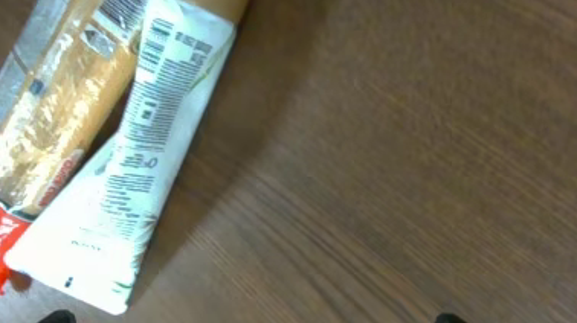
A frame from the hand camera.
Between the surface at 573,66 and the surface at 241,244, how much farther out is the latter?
Roughly 5.5 centimetres
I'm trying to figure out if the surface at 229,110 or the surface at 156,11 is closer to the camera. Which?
The surface at 156,11
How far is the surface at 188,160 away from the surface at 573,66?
Roughly 19.5 centimetres
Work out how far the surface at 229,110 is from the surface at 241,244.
Roughly 7.5 centimetres
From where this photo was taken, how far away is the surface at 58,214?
Roughly 26.6 centimetres
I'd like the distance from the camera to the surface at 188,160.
Roughly 28.6 centimetres
